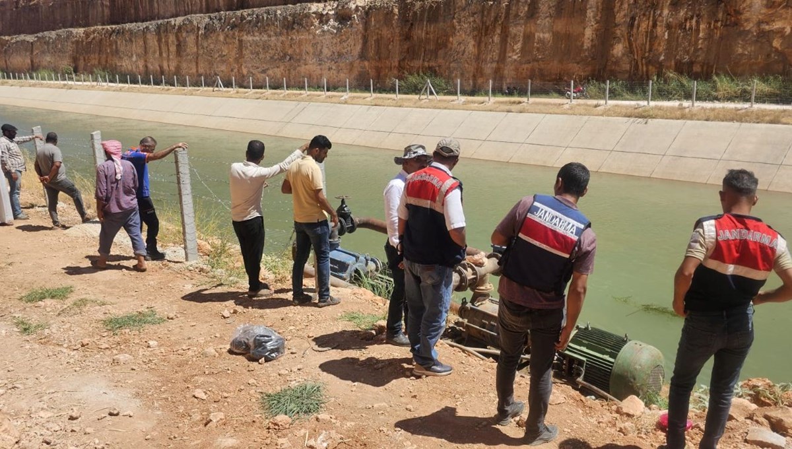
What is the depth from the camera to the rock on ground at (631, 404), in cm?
505.9
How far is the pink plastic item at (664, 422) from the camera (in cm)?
471.1
